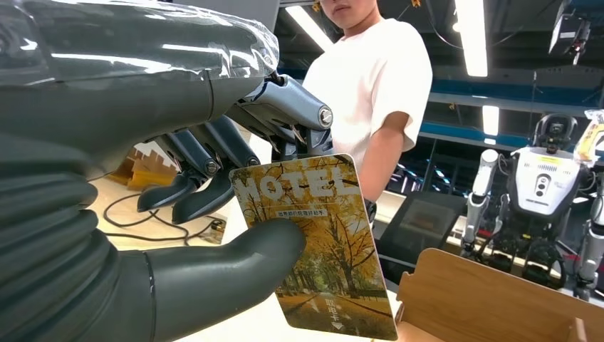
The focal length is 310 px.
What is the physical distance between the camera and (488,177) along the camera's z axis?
6.174 feet

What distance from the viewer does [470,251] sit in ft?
6.370
